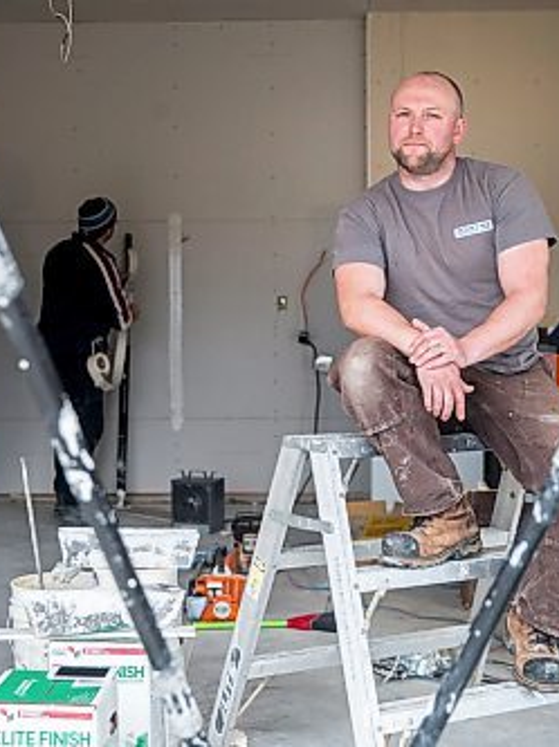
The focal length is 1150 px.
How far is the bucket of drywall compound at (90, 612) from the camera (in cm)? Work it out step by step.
Edge pixels: (0, 637), (171, 584)
Physical size: about 38.9 cm
Size in pixels = sqrt((171 - 0)^2 + (637 - 584)^2) = 179 px
Distance from the camera = focal length * physical size / size in pixels = 1150 * 38.9 / 179 = 249.9 cm
